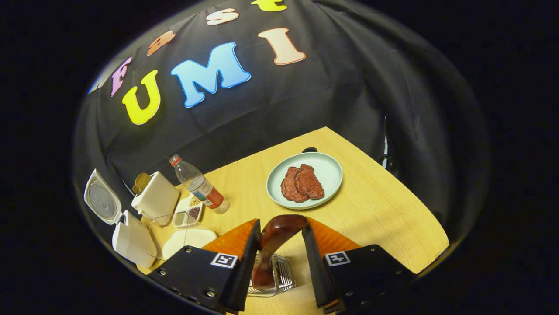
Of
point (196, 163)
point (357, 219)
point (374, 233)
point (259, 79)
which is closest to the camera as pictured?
point (374, 233)

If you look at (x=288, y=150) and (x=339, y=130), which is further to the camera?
(x=339, y=130)

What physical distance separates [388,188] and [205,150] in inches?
29.88

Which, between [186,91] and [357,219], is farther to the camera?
[186,91]

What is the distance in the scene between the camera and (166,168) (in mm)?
639

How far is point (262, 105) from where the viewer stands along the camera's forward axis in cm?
58.8

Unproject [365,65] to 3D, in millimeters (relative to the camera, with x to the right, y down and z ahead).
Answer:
(420, -526, 444)

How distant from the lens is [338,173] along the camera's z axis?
1.065ft

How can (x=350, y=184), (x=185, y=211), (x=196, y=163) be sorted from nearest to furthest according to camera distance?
(x=350, y=184)
(x=185, y=211)
(x=196, y=163)

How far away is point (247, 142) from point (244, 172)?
21.7 centimetres

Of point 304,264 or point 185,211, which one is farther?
point 185,211

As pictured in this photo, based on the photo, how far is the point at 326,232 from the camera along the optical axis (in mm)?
107

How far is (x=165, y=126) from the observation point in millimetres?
536

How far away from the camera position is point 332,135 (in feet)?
1.699

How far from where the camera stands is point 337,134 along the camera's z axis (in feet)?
1.652

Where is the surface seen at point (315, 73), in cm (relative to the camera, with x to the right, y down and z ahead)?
(16.2, -46.0, 53.2)

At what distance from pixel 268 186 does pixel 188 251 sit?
0.310 meters

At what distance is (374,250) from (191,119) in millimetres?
763

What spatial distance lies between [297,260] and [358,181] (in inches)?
9.37

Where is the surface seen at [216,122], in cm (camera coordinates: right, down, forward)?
(-29.8, -20.0, 59.3)

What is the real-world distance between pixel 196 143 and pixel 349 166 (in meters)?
0.678

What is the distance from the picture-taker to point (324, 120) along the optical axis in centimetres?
65.1

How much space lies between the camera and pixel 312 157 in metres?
0.412
